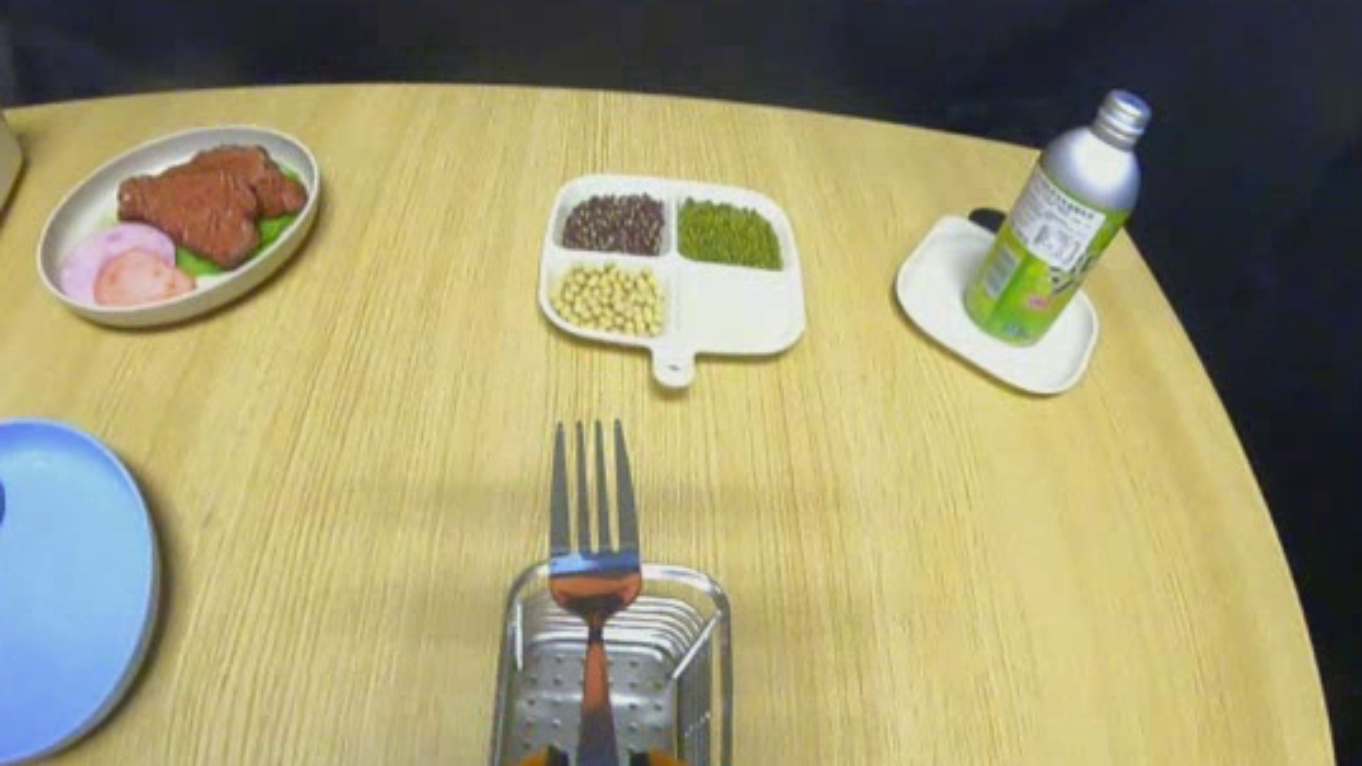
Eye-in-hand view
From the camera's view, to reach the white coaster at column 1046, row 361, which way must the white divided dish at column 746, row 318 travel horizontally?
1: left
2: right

2

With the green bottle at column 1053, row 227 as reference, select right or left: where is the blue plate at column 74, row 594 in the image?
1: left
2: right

1

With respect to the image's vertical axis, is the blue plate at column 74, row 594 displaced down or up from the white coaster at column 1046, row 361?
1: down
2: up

1

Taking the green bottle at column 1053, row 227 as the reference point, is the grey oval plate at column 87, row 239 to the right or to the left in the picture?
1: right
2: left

2

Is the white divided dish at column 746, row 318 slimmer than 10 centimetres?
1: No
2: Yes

1

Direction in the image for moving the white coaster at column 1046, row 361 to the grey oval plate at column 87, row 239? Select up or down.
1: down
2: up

2

